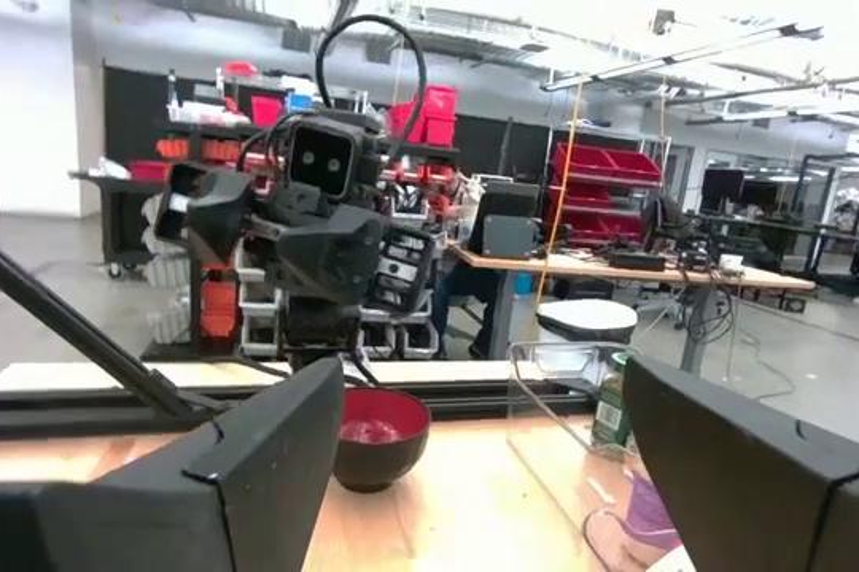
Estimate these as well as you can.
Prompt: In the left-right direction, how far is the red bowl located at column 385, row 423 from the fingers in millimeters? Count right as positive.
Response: -58

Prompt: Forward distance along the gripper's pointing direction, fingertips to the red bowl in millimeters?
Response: 341

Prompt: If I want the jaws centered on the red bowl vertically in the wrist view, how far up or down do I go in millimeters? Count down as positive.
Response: 253

